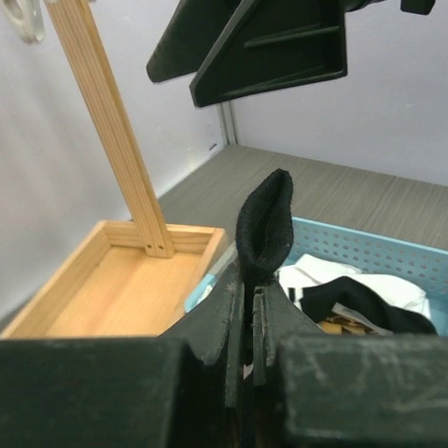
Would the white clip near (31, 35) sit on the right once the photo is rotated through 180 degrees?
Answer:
Yes.
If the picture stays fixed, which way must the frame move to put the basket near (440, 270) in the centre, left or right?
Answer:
Right.
